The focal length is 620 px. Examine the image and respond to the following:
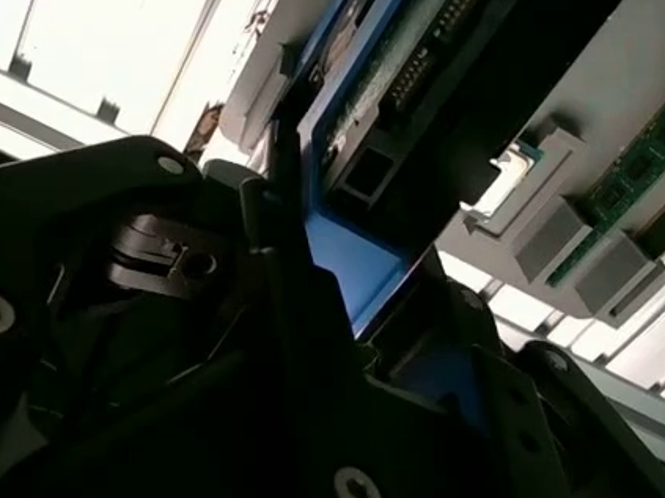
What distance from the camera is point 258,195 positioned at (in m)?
0.115

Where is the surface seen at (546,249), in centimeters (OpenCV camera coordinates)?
(9.1, 0.0, 27.5)

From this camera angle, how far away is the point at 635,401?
0.359m

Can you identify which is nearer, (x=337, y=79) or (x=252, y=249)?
(x=252, y=249)

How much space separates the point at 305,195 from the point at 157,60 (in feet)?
0.531

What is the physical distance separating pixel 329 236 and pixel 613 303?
0.213 m

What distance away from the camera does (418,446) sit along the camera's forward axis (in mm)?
82

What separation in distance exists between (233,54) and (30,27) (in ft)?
0.271

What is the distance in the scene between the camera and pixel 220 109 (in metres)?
0.262

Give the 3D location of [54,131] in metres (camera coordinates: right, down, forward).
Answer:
(-0.122, -0.052, 0.262)

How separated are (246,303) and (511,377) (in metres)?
0.043

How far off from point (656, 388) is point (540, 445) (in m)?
0.309

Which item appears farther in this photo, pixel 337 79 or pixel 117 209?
pixel 337 79

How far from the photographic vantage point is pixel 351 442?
0.071 m

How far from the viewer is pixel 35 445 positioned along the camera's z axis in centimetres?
6.4

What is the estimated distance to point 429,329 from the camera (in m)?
0.122

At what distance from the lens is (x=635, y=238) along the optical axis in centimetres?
29.1

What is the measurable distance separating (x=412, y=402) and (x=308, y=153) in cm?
5.9

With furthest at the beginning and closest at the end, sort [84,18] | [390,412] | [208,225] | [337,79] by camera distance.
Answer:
[84,18] → [337,79] → [208,225] → [390,412]

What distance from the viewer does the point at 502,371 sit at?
100 mm

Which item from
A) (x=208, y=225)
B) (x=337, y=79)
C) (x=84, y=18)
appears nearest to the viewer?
(x=208, y=225)

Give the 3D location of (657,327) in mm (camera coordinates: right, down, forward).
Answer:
(165, 40, 330)

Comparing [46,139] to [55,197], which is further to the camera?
[46,139]
